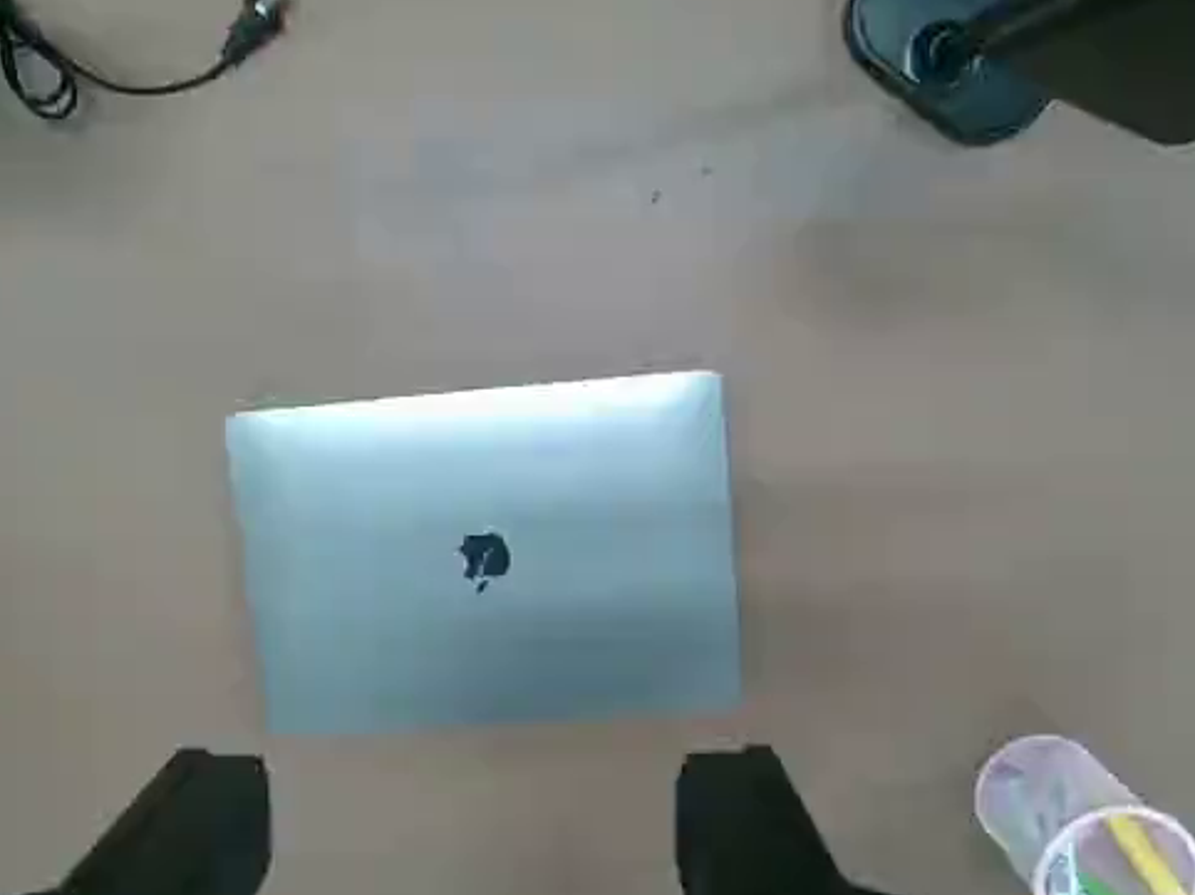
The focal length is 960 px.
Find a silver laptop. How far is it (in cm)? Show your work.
Position in the image: (479, 556)
Edges: (246, 581), (733, 537)
Span in pixels = sqrt((733 - 246)**2 + (581 - 537)**2) = 489 px
True span ~ 30.5 cm
Distance = focal length * true span / span in pixels = 960 * 30.5 / 489 = 59.9 cm
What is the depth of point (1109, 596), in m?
0.588
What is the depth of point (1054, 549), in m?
0.585
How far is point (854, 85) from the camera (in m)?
0.547
